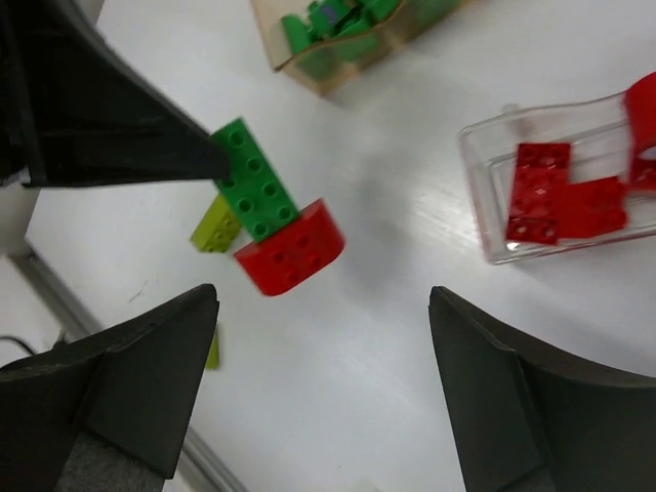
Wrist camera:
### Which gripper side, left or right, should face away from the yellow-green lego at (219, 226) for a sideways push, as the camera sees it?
right

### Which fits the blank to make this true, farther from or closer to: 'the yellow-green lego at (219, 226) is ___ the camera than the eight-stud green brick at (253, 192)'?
farther from

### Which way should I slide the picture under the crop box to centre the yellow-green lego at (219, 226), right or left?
right

